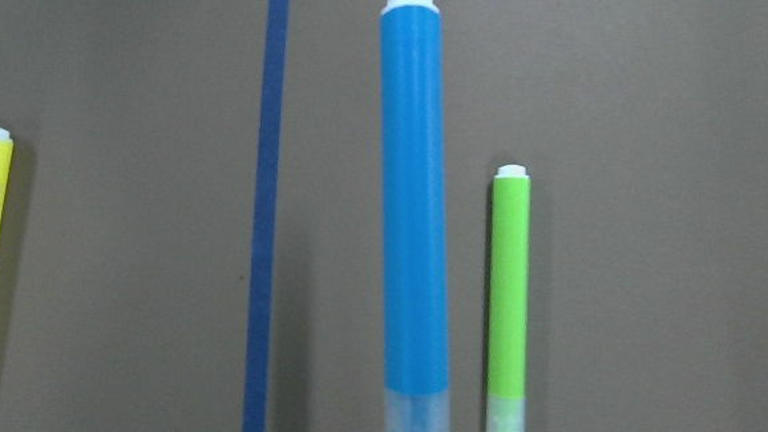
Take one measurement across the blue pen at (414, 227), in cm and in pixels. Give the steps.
True span ≈ 1.4 cm
Opposite edges: (383, 228), (444, 227)
Span in the image = sqrt((444 - 383)^2 + (228 - 227)^2) = 61 px
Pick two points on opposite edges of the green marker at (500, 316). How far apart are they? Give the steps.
True span ≈ 1.7 cm
Opposite edges: (486, 316), (528, 316)
Span in the image = 528 - 486 = 42 px
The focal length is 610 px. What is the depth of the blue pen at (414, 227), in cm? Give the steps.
Depth = focal length * true span / span in the image = 610 * 1.4 / 61 = 14.0 cm
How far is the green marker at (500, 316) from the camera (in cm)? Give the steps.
Depth = focal length * true span / span in the image = 610 * 1.7 / 42 = 24.7 cm
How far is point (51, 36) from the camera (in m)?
0.302
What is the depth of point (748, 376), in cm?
26.4
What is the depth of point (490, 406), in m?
0.258
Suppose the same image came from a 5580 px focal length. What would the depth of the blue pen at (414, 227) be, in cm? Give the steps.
Depth = focal length * true span / span in the image = 5580 * 1.4 / 61 = 128.1 cm
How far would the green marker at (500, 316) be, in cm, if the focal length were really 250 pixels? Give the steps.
Depth = focal length * true span / span in the image = 250 * 1.7 / 42 = 10.1 cm
